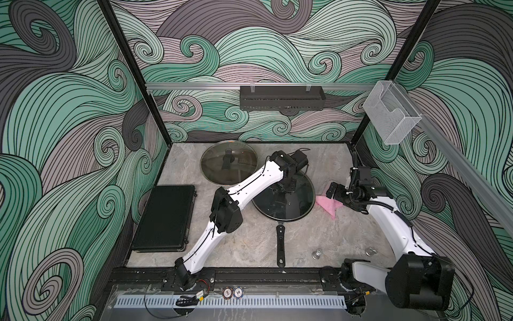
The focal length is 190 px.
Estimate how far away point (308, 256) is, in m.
0.809
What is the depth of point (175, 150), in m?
1.197
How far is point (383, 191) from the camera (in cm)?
57.7
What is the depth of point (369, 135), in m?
1.127
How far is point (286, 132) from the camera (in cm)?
123.3
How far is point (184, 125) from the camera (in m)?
1.187
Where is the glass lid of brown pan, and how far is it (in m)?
(224, 163), 0.914 m
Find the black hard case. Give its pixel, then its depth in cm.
(168, 210), 88.8 cm
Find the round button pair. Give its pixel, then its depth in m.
(227, 291), 0.722 m
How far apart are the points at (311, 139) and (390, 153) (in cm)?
44.1
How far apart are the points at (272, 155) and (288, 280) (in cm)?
50.4
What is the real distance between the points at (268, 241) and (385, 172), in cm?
69.6
